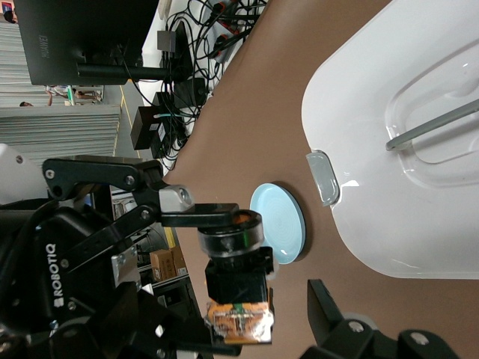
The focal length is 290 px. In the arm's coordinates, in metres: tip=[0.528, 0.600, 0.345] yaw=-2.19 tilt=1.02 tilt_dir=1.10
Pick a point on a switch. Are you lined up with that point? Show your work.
Switch: pixel (238, 289)
Where the gripper would land if lowered vertically: (251, 275)
Gap right in the image ≈ -0.004 m
Gap up in the image ≈ -0.009 m
Image right, in the arm's axes = (cos(yaw), sin(yaw)) = (cos(-2.19), sin(-2.19)) = (-0.580, -0.814)
Image up, in the arm's axes = (-sin(yaw), cos(yaw)) = (0.814, -0.580)
Move = gap right * image right + gap up * image up = -0.004 * (-0.580, -0.814) + (-0.009) * (0.814, -0.580) = (-0.005, 0.008) m
Target = tip + move = (0.528, 0.600) + (-0.005, 0.008) = (0.523, 0.608) m
Length of the move = sqrt((-0.005)^2 + 0.008^2) = 0.009 m
Lined up (within 0.02 m)? 0.009 < 0.02, so yes
